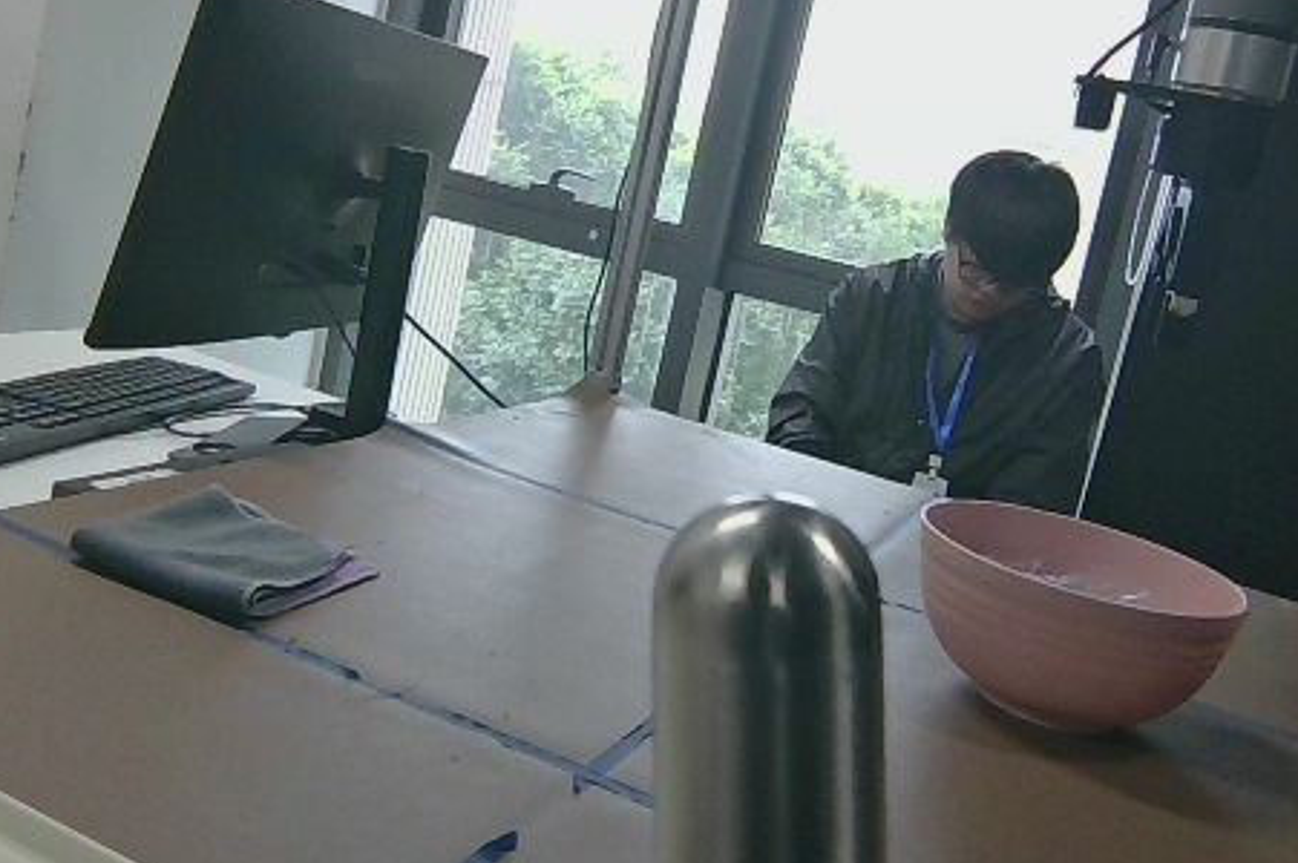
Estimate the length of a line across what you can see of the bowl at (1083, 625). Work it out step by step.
True size: about 16.5 cm
Edge pixels: (922, 579), (1212, 666)
Apparent size = sqrt((1212 - 922)^2 + (666 - 579)^2) = 303 px
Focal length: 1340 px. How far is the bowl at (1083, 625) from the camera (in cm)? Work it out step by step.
Distance from the camera = focal length * true size / apparent size = 1340 * 16.5 / 303 = 73.0 cm
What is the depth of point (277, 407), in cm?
148.3
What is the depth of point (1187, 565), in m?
0.873
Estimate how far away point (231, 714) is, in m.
0.595
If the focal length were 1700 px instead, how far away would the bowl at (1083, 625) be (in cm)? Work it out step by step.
Distance from the camera = focal length * true size / apparent size = 1700 * 16.5 / 303 = 92.6 cm
